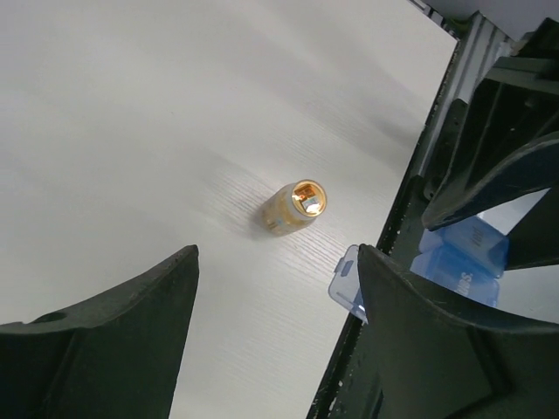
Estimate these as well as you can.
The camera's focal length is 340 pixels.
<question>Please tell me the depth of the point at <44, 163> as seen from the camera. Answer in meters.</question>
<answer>0.36 m</answer>
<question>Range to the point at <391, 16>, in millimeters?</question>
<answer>563 mm</answer>
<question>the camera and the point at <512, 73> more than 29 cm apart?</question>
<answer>No</answer>
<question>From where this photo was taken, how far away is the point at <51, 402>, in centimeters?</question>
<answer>6 cm</answer>
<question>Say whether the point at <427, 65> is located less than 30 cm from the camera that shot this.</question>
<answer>No</answer>
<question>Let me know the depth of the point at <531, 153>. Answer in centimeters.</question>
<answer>11 cm</answer>
